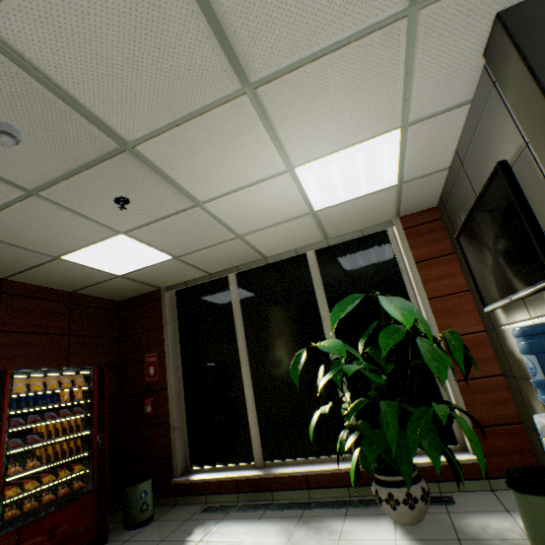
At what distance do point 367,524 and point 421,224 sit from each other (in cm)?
354

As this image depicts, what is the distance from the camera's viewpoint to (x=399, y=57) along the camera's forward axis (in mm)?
2034

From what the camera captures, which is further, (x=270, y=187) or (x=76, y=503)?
(x=76, y=503)

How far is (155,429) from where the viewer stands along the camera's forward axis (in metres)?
4.97

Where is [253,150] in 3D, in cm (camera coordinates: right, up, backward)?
(-16, 101, -259)

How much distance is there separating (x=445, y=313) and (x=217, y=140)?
343cm

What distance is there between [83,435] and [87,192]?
301 centimetres

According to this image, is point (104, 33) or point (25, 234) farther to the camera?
point (25, 234)

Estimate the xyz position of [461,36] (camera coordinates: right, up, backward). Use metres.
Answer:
(1.16, 1.46, -1.99)

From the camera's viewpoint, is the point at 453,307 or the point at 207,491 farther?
the point at 207,491

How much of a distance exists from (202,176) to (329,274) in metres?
2.67

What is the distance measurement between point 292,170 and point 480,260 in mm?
1951

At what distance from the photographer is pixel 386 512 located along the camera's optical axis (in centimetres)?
313

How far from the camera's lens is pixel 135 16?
1497mm

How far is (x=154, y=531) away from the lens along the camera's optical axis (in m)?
3.79

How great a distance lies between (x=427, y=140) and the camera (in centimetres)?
292

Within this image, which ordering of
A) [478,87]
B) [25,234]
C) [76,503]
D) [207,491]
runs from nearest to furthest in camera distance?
[478,87]
[25,234]
[76,503]
[207,491]

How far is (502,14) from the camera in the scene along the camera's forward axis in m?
1.87

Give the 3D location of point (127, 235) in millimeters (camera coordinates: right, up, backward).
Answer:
(-1672, 435, -3538)

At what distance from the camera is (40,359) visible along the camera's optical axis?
419cm

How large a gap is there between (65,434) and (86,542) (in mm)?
1158

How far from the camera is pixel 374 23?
5.91 ft

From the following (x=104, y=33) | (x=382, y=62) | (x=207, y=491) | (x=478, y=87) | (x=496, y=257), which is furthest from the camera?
(x=207, y=491)
